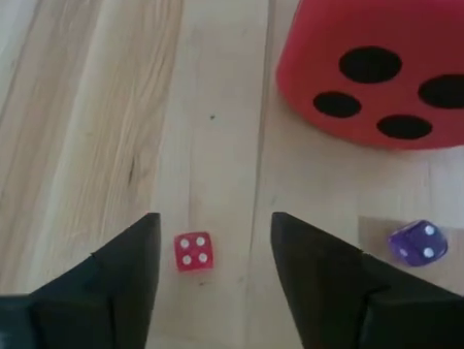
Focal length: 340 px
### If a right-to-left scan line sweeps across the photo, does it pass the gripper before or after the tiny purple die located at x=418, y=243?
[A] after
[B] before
A

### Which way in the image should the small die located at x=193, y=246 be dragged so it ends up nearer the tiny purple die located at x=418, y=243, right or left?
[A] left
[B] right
B

